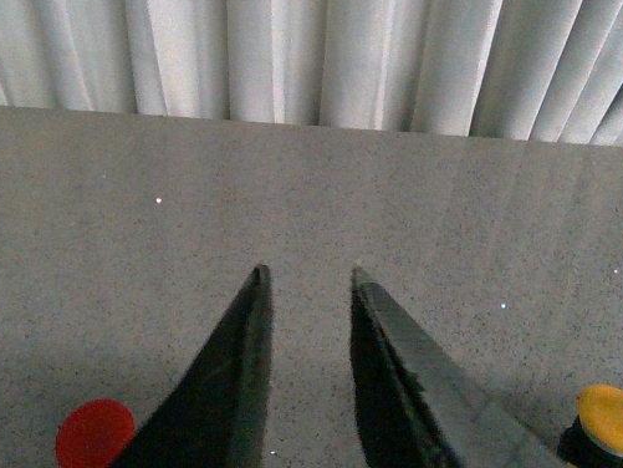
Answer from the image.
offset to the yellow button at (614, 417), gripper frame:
17.4 cm to the right, 16.7 cm down, 8.1 cm forward
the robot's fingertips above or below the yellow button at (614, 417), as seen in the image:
above
